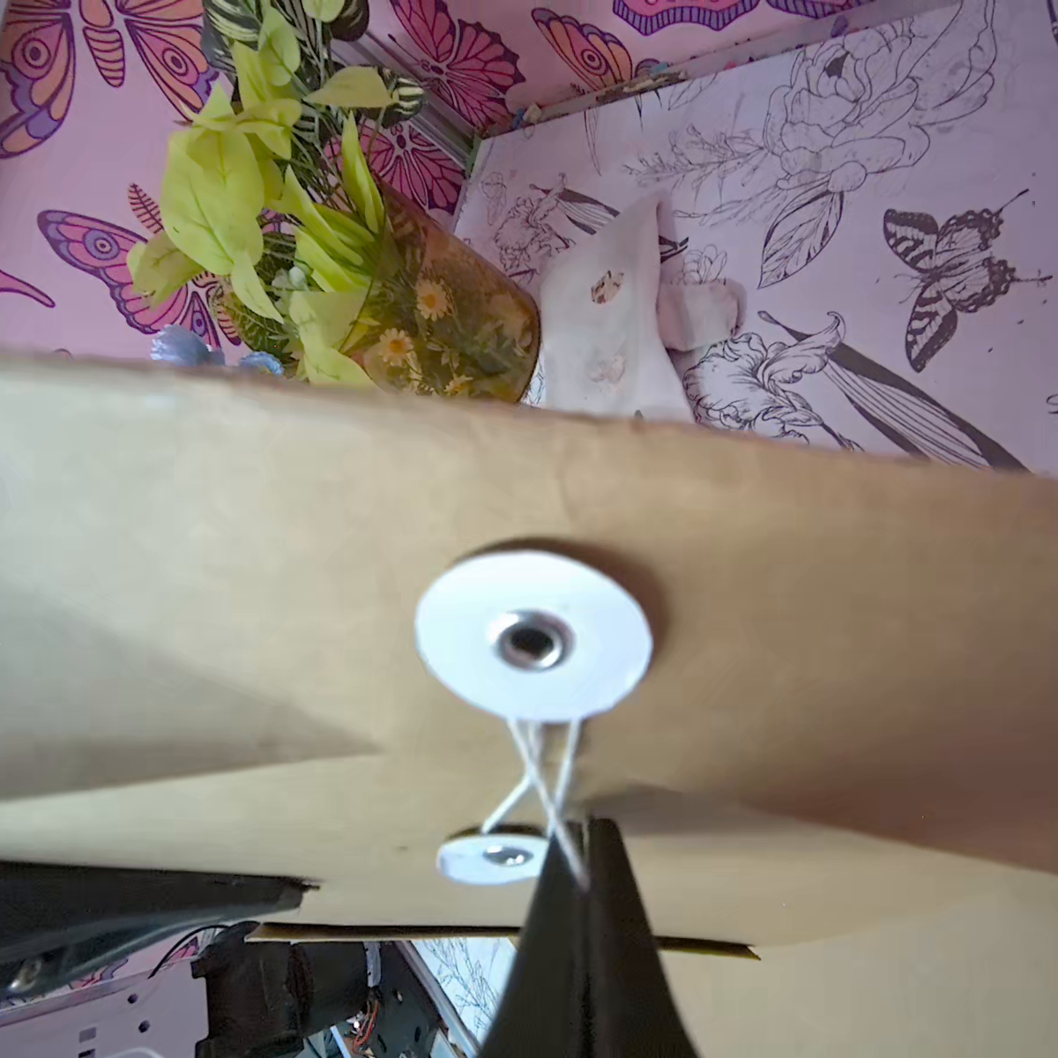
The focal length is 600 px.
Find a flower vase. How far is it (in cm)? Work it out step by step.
Position in the image: (442, 336)
Edges: (371, 283), (540, 324)
Size in pixels = √((540 − 371)² + (324 − 283)²) = 174 px
True size ≈ 14.9 cm
Distance from the camera = focal length × true size ÷ size in pixels = 600 × 14.9 ÷ 174 = 51.4 cm
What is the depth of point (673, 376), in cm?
40.8
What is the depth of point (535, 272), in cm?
56.0
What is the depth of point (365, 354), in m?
0.445
